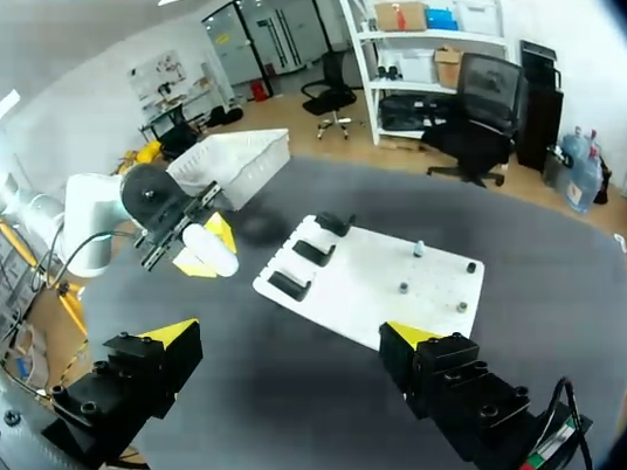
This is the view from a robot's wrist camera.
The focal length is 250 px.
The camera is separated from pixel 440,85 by 132 centimeters.
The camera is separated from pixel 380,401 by 21 centimeters.
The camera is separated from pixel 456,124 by 129 centimeters.
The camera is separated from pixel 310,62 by 343 centimeters.
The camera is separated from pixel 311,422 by 21 centimeters.
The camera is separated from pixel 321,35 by 295 centimeters.
